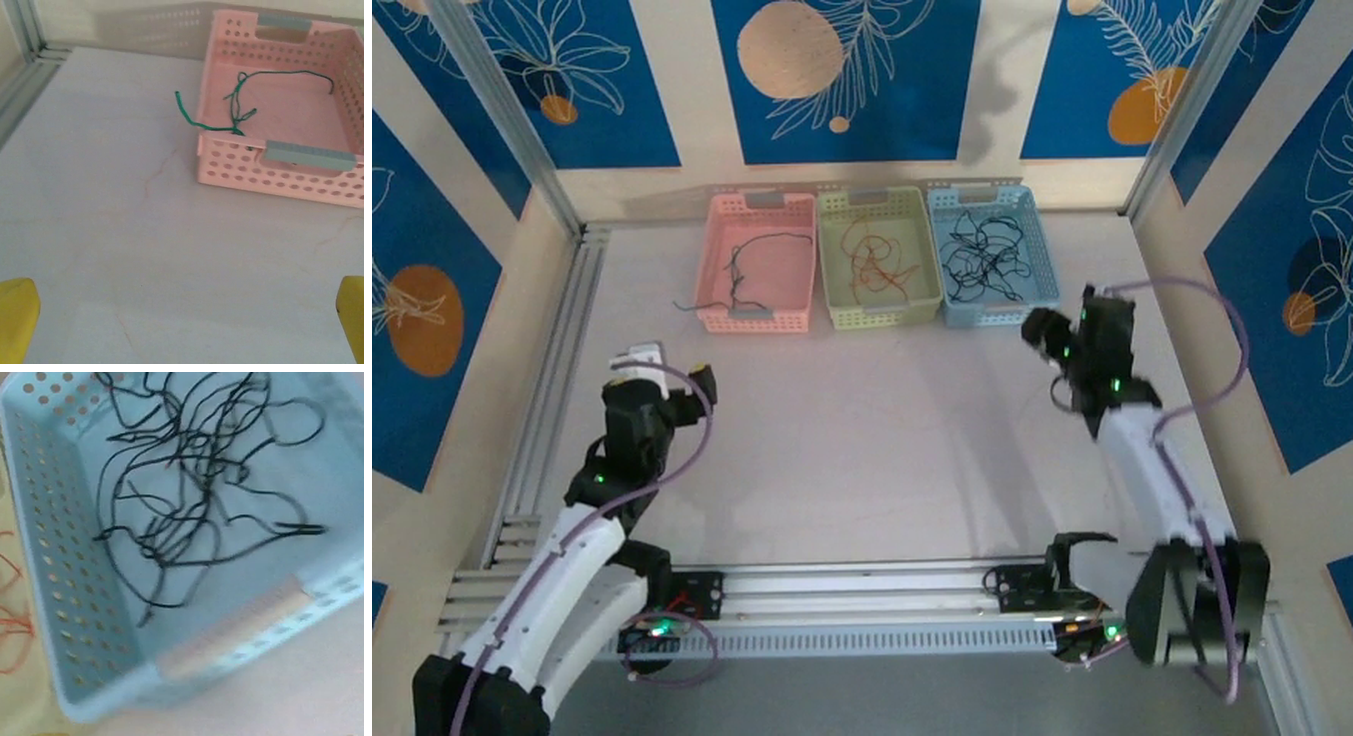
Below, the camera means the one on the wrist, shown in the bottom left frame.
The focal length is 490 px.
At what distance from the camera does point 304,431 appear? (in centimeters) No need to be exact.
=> 33 cm
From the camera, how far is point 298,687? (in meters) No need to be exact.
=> 0.27 m
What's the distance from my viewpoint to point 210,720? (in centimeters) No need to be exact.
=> 30 cm
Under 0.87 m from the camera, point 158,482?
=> Yep
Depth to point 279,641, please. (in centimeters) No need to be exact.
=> 28 cm
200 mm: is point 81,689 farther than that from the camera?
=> Yep
